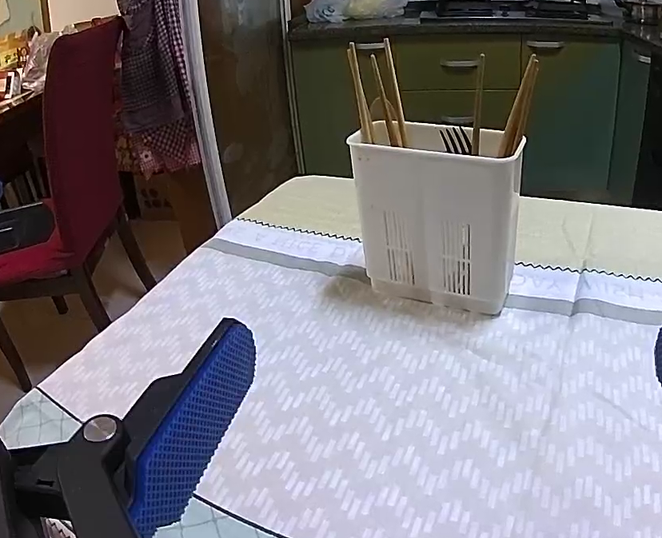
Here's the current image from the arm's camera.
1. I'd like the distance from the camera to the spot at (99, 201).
About 51.3 in
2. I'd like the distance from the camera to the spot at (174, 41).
About 47.5 in
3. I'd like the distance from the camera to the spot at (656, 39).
About 47.6 in
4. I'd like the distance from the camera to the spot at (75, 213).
About 45.2 in
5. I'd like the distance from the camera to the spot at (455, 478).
About 11.9 in
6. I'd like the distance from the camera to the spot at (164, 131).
About 53.8 in
